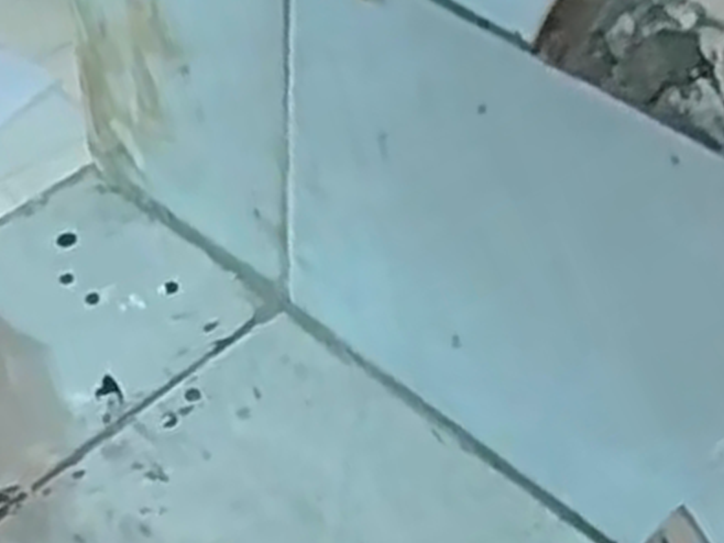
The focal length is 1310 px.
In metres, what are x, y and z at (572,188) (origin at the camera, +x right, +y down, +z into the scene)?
(0.060, -0.024, 0.379)

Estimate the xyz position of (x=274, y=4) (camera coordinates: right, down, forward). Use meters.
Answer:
(-0.029, -0.089, 0.437)

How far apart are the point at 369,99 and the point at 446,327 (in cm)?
8.6

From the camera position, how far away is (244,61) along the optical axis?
472 millimetres

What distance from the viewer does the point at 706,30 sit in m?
0.337

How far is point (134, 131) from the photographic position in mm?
552

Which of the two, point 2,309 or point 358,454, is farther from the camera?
point 2,309

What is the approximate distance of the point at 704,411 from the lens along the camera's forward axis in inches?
15.22

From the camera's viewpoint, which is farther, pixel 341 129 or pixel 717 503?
pixel 341 129

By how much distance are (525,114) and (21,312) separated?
0.815 feet

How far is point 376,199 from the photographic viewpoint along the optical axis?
1.485ft

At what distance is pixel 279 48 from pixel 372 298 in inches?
3.85

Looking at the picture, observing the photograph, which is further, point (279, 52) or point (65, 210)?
point (65, 210)

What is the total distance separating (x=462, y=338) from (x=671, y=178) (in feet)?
0.407

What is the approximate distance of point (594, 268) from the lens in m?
0.393

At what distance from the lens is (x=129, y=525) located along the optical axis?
458 millimetres

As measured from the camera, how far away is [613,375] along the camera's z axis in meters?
0.411

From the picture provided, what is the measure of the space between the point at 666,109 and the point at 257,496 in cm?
20.5

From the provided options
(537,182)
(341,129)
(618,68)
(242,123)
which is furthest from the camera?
(242,123)

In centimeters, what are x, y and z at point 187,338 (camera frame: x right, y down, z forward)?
(-6.9, 2.6, 51.5)

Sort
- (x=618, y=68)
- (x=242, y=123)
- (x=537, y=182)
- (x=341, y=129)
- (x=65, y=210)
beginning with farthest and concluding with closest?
(x=65, y=210) → (x=242, y=123) → (x=341, y=129) → (x=537, y=182) → (x=618, y=68)

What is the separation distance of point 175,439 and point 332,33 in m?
0.162

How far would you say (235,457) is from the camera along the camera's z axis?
0.476 metres
